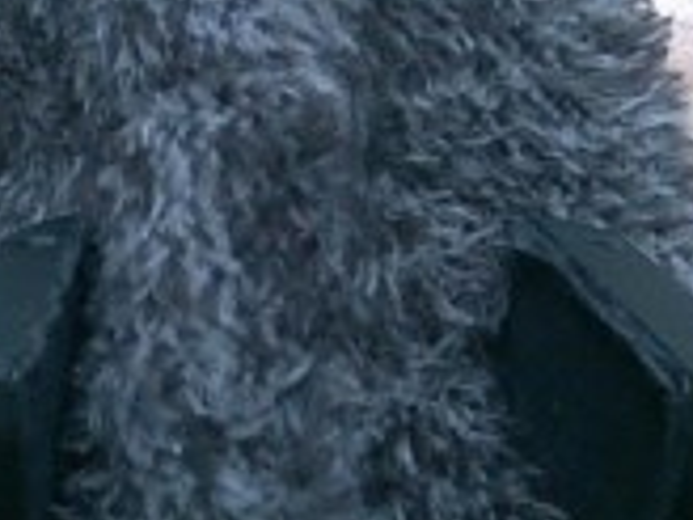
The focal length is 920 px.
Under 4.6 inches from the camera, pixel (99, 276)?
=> Yes.
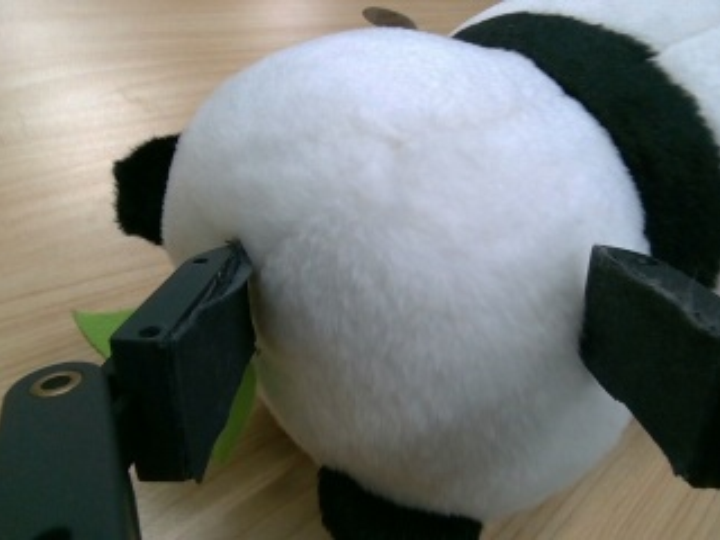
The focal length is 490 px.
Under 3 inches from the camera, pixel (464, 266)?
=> No.
